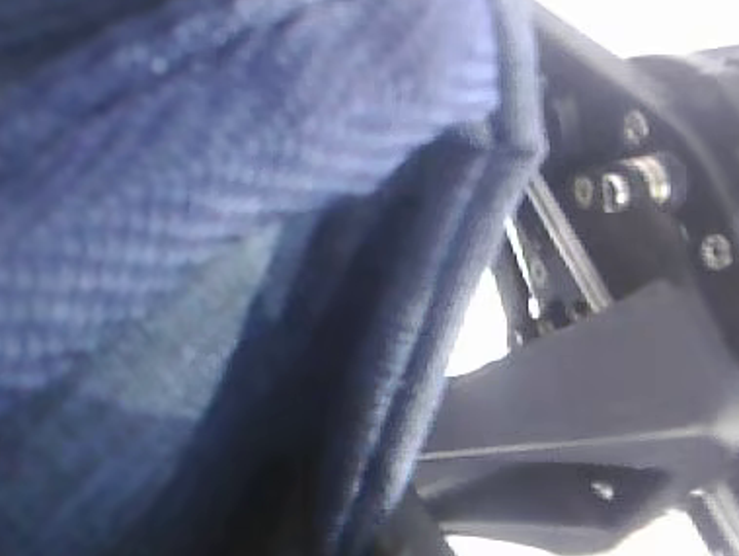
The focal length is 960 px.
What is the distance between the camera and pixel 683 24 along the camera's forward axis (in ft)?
1.839

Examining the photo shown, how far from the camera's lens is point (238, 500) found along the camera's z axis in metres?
0.100

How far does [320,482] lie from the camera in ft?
0.321

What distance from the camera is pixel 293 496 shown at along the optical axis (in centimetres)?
10.2

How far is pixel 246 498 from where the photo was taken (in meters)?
0.101

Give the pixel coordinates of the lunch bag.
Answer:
[80,346]
